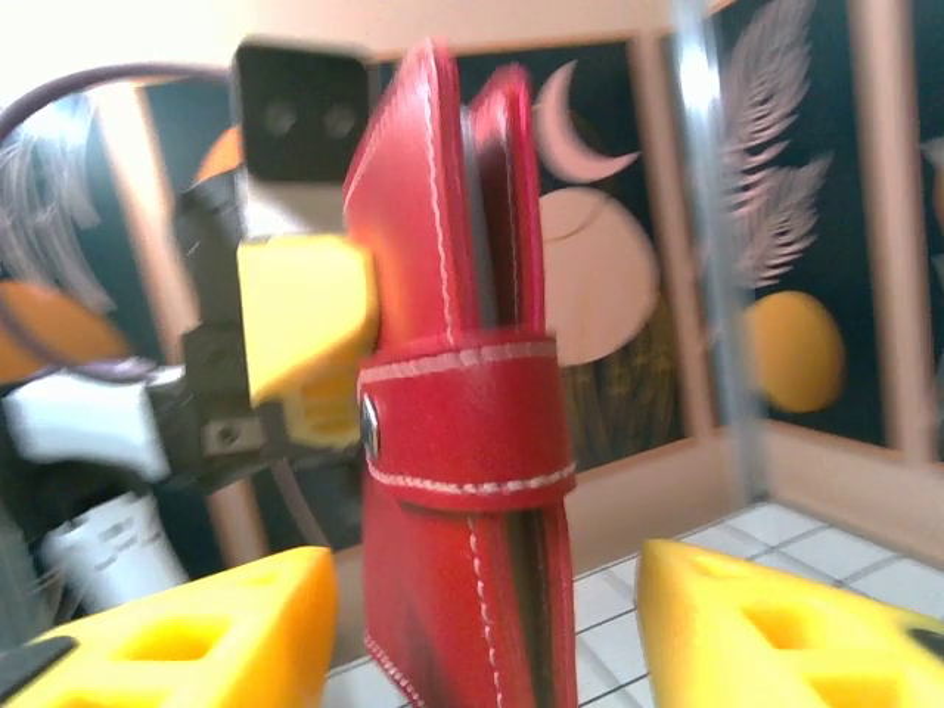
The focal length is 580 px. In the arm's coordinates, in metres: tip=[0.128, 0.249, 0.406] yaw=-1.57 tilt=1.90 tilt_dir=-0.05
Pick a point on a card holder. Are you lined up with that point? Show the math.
Card holder: at (457, 443)
Going straight down, the gripper lands at: (484, 575)
Gap right in the picture ≈ 0.001 m
Gap up in the picture ≈ -0.017 m (as if seen from straight overhead; perspective puts the point's pixel above the landing spot)
Picture right, in the arm's axes = (cos(yaw), sin(yaw)) = (cos(-1.57), sin(-1.57)) = (0.001, -1.000)
Picture up, in the arm's axes = (-sin(yaw), cos(yaw)) = (1.000, 0.001)
Move = gap right × picture right + gap up × picture up = 0.001 × (0.001, -1.000) + (-0.017) × (1.000, 0.001) = (-0.017, -0.001) m
New position = tip + move = (0.128, 0.249) + (-0.017, -0.001) = (0.111, 0.248) m
Distance to move = √((-0.017)² + (-0.001)²) = 0.017 m
Lined up (within 0.02 m)? 0.017 < 0.02, so yes
